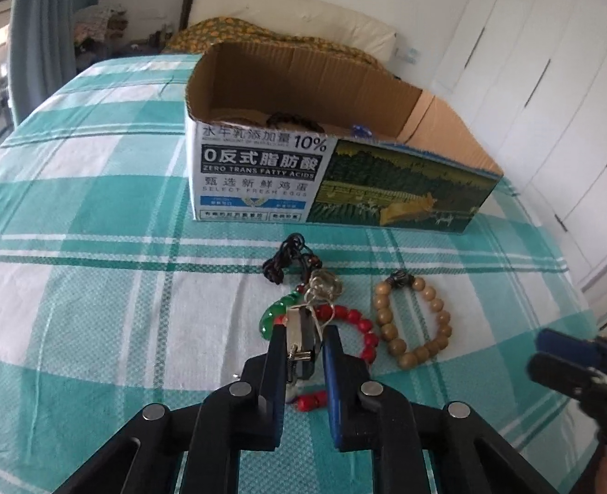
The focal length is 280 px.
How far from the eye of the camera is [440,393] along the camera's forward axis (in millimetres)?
157

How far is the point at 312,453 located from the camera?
11.9cm

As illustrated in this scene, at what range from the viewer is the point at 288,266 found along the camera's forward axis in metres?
0.187

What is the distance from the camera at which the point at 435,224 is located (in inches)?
10.29

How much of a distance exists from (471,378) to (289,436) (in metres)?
0.141

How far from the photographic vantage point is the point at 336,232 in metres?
0.231

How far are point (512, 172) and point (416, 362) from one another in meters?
2.189

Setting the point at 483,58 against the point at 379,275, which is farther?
the point at 483,58

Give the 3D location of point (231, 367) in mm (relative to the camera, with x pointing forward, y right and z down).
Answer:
(141, -39, 64)

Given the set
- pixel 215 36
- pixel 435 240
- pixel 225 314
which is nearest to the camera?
pixel 225 314

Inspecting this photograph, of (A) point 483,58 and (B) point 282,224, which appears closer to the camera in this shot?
(B) point 282,224

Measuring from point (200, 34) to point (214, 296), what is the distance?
2.038m

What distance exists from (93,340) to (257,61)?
12.45 inches

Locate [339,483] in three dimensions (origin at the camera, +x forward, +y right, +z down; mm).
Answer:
(110, 19, 122)

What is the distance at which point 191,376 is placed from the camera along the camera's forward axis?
131 millimetres

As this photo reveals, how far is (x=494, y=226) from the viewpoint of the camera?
32.8 centimetres

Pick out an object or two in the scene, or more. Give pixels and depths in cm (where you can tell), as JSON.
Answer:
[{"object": "black cord", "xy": [282, 262]}, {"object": "red bead bracelet", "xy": [363, 329]}, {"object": "wooden bead bracelet", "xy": [412, 319]}, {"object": "small metal clip", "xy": [301, 338], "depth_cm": 11.0}, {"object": "bed", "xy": [75, 305], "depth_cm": 13.1}, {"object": "open cardboard box", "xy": [398, 185], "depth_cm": 20.9}]

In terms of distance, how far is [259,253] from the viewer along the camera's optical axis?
19.7 centimetres
